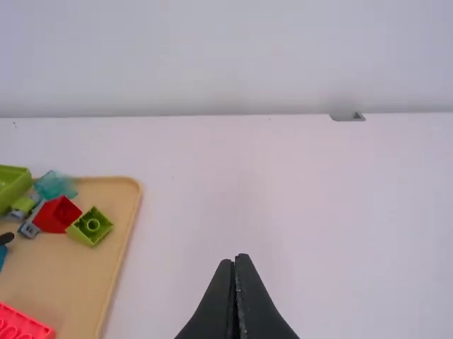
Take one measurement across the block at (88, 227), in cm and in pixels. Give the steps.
Physical size: about 3.2 cm
Opposite edges: (79, 218), (100, 239)
Apparent size = sqrt((100 - 79)^2 + (239 - 218)^2) = 30 px
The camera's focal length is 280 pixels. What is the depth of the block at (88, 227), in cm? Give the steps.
Distance from the camera = focal length * physical size / apparent size = 280 * 3.2 / 30 = 29.9 cm
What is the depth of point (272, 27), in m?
0.473
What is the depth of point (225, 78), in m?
0.526
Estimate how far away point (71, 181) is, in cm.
37.4
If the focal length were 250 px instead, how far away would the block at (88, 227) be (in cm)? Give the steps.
Distance from the camera = focal length * physical size / apparent size = 250 * 3.2 / 30 = 26.7 cm
